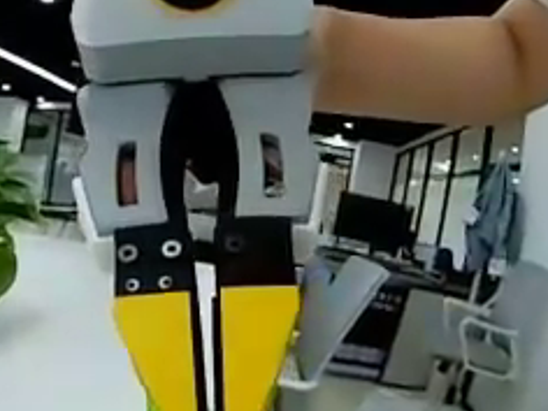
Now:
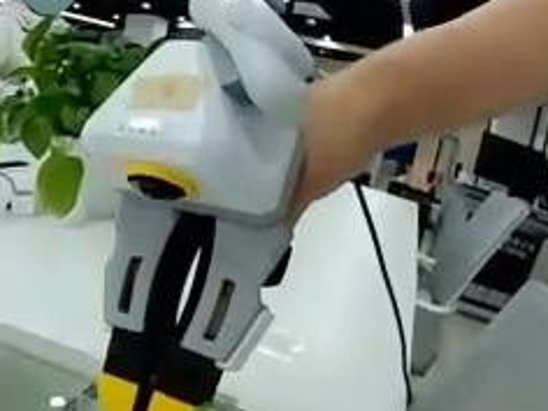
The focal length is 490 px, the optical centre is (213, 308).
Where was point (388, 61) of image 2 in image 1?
moved
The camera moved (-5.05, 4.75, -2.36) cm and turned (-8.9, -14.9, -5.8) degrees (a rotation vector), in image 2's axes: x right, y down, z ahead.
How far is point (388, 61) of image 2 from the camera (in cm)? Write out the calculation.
Match in image 1: it moved, so can't triangulate
Depth by eye ≈ 21.2 cm
